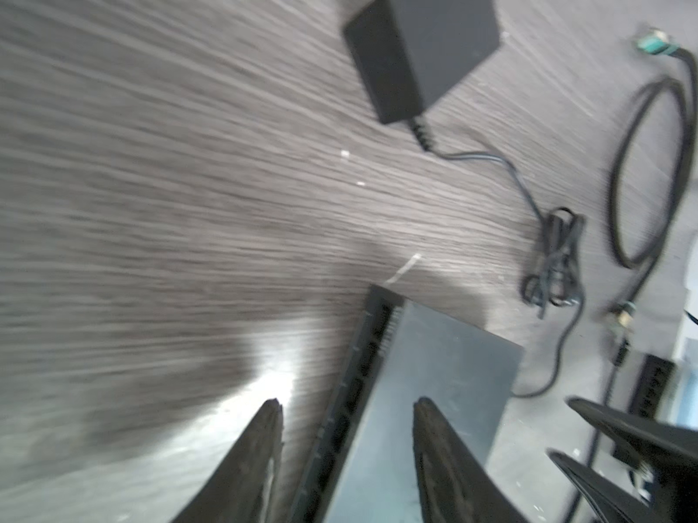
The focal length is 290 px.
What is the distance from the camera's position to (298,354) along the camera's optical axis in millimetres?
116

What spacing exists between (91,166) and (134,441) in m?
0.08

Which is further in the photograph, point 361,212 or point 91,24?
point 361,212

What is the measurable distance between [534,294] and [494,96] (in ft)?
0.41

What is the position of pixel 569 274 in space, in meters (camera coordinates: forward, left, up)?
(0.213, -0.158, -0.008)

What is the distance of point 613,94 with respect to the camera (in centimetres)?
22.8

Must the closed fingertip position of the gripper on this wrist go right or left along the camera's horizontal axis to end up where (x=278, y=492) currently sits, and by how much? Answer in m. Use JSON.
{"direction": "left", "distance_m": 0.027}

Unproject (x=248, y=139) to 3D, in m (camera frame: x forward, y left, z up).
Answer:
(0.091, 0.032, 0.036)

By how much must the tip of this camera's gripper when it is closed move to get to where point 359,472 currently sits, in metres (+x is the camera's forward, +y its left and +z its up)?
(0.015, -0.006, -0.025)

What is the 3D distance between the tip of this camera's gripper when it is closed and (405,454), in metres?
0.04

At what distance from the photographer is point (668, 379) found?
0.39 meters

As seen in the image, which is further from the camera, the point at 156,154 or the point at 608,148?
the point at 608,148

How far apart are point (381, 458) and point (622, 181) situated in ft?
1.03

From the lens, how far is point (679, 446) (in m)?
0.17

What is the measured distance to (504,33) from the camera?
14.7 cm

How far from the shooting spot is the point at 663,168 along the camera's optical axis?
326 millimetres

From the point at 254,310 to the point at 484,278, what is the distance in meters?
0.14

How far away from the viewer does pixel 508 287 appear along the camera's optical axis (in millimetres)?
192

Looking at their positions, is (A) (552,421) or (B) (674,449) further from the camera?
(A) (552,421)

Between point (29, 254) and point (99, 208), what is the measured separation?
1.8cm

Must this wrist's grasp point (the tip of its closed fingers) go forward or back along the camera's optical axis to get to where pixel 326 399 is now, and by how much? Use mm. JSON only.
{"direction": "forward", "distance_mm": 31}

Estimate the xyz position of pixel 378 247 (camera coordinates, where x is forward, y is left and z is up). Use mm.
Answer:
(128, -13, 6)

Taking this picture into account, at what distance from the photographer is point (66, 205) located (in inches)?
2.82

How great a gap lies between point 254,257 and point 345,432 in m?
0.07

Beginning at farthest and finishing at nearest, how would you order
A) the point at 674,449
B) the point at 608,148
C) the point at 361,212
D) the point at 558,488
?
the point at 558,488
the point at 608,148
the point at 674,449
the point at 361,212

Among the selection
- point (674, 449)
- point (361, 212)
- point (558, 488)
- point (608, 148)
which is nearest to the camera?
point (361, 212)

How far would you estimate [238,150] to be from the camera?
0.297ft
